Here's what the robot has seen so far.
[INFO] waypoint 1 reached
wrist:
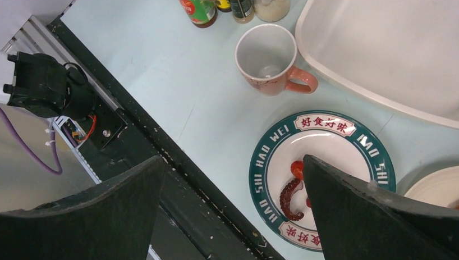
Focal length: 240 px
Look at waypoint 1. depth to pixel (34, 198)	490 mm.
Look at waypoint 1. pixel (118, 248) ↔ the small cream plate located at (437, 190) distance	380 mm.
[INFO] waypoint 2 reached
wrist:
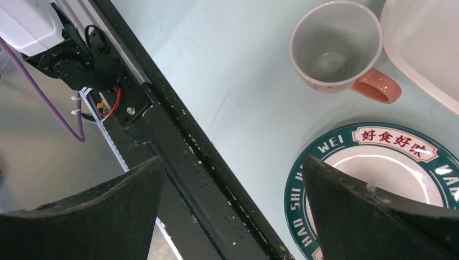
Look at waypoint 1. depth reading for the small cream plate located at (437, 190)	305 mm.
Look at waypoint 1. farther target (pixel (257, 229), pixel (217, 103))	Pixel (217, 103).
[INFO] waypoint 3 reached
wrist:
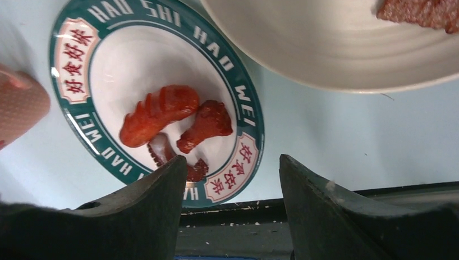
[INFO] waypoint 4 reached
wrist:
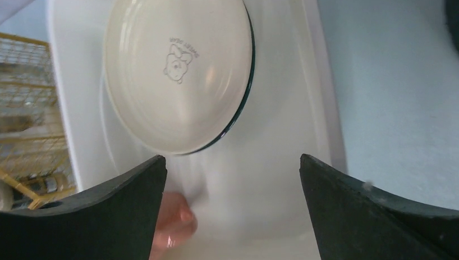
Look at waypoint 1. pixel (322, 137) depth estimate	366 mm.
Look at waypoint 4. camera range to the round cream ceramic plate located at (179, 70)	276 mm.
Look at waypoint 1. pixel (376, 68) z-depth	371 mm.
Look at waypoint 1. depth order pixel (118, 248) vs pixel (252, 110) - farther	Pixel (252, 110).
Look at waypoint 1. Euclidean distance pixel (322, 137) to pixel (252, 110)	120 mm.
